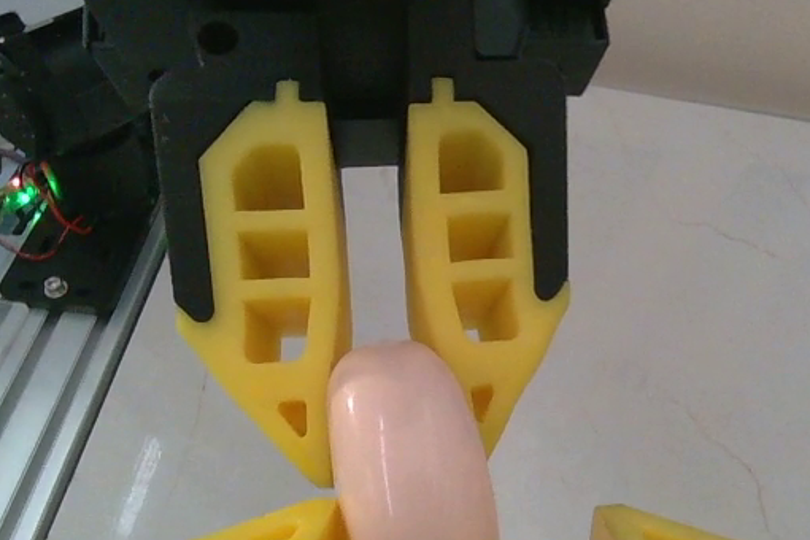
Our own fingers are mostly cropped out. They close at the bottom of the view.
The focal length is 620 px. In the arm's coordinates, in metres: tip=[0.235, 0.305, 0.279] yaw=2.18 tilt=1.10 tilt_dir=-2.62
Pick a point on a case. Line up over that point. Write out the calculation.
Case: at (415, 518)
Where the gripper would land: (472, 533)
Error right in the picture ≈ -0.010 m
Error up in the picture ≈ -0.004 m
Picture right, in the arm's axes = (cos(yaw), sin(yaw)) = (cos(2.18), sin(2.18)) = (-0.572, 0.820)
Picture up, in the arm's axes = (-sin(yaw), cos(yaw)) = (-0.820, -0.572)
Move = error right × picture right + error up × picture up = -0.010 × (-0.572, 0.820) + (-0.004) × (-0.820, -0.572) = (0.009, -0.006) m
Goal = tip + move = (0.235, 0.305) + (0.009, -0.006) = (0.244, 0.299) m
Distance to move = √(0.009² + (-0.006)²) = 0.011 m
Lined up before the move (within 0.02 m)? 0.011 < 0.02, so yes
